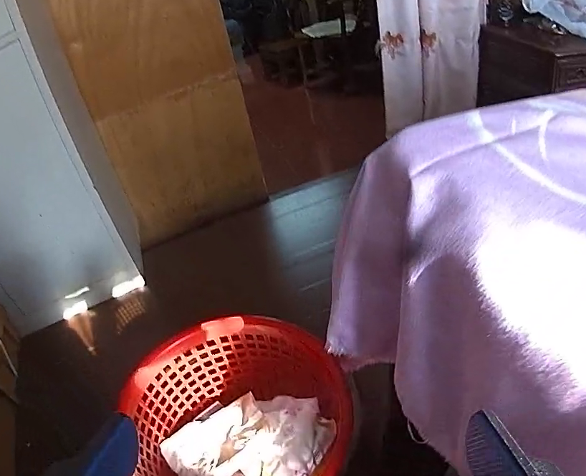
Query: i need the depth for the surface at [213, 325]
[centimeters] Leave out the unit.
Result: 40.3
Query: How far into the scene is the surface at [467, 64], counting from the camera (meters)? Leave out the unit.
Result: 1.685
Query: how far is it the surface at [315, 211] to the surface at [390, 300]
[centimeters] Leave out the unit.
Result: 136.3
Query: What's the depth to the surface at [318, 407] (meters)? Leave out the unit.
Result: 0.377
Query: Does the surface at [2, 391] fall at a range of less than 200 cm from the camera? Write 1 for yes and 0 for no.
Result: 1
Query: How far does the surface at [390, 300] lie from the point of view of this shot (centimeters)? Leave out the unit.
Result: 22.7
